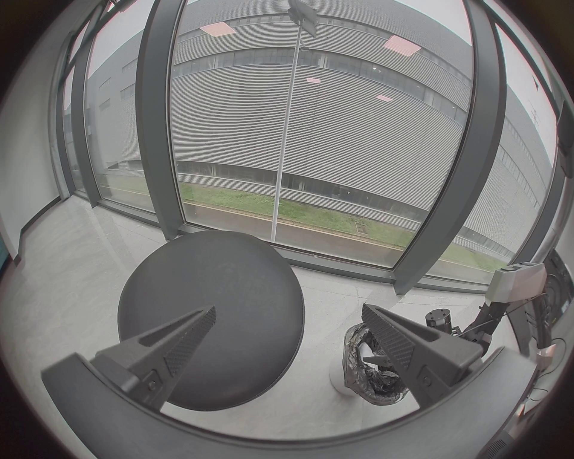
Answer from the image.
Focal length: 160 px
**Question:** Tell me which of the spot at pixel (327,367) and the spot at pixel (237,170) sits nearer to the lens. Format: JSON
**Answer:** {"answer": "spot at pixel (327,367)"}

**Question:** Tell me which of the spot at pixel (278,366) and the spot at pixel (352,105) sits nearer to the lens. Format: JSON
**Answer:** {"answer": "spot at pixel (278,366)"}

**Question:** Tell me which of the spot at pixel (348,226) and the spot at pixel (354,133) sits nearer to the lens. Format: JSON
**Answer:** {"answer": "spot at pixel (354,133)"}

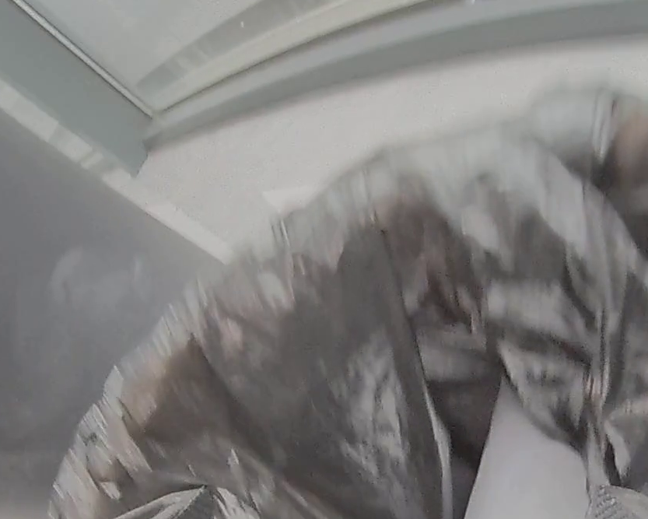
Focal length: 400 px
**Question:** Tell me which of the spot at pixel (194,221) and the spot at pixel (420,120) sits nearer to the lens. Format: JSON
**Answer:** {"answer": "spot at pixel (420,120)"}

**Question:** Tell me which of the spot at pixel (286,75) and the spot at pixel (165,57) sits nearer to the lens. Format: JSON
**Answer:** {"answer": "spot at pixel (286,75)"}

**Question:** Tell me which of the spot at pixel (234,117) and the spot at pixel (281,166) sits nearer to the lens. Format: JSON
**Answer:** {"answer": "spot at pixel (281,166)"}

